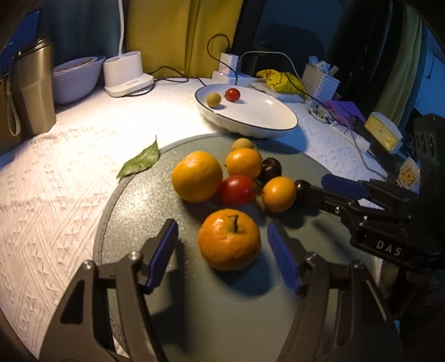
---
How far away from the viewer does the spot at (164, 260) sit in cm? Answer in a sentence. The distance from the camera to the spot at (164, 260) is 8.4cm.
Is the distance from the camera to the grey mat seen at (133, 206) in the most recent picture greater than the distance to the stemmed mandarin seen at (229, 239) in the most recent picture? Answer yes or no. yes
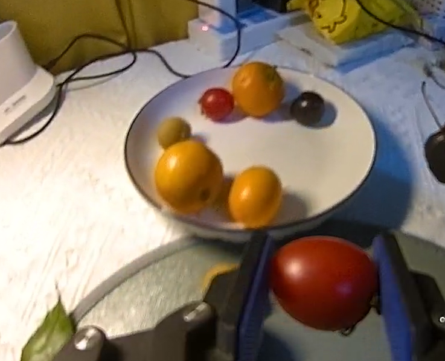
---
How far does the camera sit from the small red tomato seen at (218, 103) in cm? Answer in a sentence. The depth of the small red tomato seen at (218, 103) is 28.9cm.
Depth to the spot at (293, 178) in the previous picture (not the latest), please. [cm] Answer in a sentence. In camera coordinates, the spot at (293, 178) in the previous picture (not the latest) has a depth of 20.0cm.
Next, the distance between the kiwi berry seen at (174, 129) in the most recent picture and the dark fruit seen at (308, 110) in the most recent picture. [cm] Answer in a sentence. The straight-line distance between the kiwi berry seen at (174, 129) in the most recent picture and the dark fruit seen at (308, 110) in the most recent picture is 10.4cm.
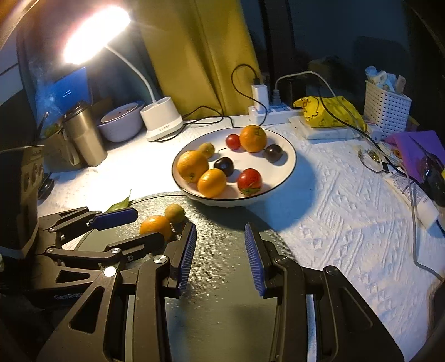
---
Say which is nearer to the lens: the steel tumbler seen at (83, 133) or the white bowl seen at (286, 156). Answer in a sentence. Between the steel tumbler seen at (83, 133) and the white bowl seen at (286, 156), the one that comes first in depth is the white bowl.
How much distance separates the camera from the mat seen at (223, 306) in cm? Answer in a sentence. The mat seen at (223, 306) lies at roughly 12.3cm from the camera.
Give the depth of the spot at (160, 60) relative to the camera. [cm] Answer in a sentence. Relative to the camera, the spot at (160, 60) sits at a depth of 32.5cm.
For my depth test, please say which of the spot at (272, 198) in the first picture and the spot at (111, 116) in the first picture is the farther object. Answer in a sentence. Depth comparison of the spot at (272, 198) in the first picture and the spot at (111, 116) in the first picture: the farther is the spot at (111, 116) in the first picture.
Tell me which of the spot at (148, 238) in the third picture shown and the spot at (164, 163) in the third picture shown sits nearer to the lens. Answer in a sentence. Between the spot at (148, 238) in the third picture shown and the spot at (164, 163) in the third picture shown, the one closer to the camera is the spot at (148, 238) in the third picture shown.
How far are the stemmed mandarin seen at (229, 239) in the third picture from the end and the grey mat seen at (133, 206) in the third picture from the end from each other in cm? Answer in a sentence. In the real scene, the stemmed mandarin seen at (229, 239) in the third picture from the end and the grey mat seen at (133, 206) in the third picture from the end are separated by 9.0cm, point to point.
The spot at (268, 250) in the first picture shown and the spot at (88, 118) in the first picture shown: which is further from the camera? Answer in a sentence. Of the two, the spot at (268, 250) in the first picture shown and the spot at (88, 118) in the first picture shown, the farther is the spot at (88, 118) in the first picture shown.
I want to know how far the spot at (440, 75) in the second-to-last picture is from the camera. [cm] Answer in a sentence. The z-distance from the camera to the spot at (440, 75) in the second-to-last picture is 34.0cm.
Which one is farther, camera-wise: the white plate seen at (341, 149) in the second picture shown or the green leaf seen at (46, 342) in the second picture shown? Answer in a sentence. In terms of distance to the camera, between the white plate seen at (341, 149) in the second picture shown and the green leaf seen at (46, 342) in the second picture shown the larger belongs to the white plate.
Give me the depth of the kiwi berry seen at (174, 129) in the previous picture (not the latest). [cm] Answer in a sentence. From the lens, the kiwi berry seen at (174, 129) in the previous picture (not the latest) is about 26.5cm away.
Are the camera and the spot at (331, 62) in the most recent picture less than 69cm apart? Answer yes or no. yes
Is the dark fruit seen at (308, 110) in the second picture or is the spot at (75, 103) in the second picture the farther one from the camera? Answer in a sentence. Between the dark fruit seen at (308, 110) in the second picture and the spot at (75, 103) in the second picture, the greater distance from the camera belongs to the spot at (75, 103) in the second picture.
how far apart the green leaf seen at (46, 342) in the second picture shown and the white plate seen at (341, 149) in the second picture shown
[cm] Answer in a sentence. Between the green leaf seen at (46, 342) in the second picture shown and the white plate seen at (341, 149) in the second picture shown, the distance is 24.1cm.
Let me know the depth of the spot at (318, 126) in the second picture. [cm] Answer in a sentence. As far as I can tell, the spot at (318, 126) in the second picture is 28.7cm from the camera.
